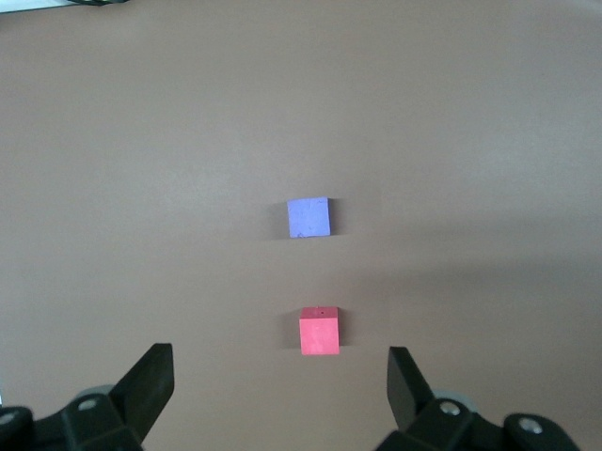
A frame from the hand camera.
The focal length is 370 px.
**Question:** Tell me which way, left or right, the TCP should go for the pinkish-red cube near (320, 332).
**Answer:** Hmm, right.

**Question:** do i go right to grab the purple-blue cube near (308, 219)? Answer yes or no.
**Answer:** Yes

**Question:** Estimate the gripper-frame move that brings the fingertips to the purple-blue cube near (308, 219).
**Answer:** Go 0.017 m right, 0.043 m up and 0.401 m forward.

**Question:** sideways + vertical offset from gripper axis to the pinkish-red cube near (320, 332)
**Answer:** To line the gripper up with the pinkish-red cube near (320, 332) in its own frame, it should move 0.035 m right and 0.135 m down.

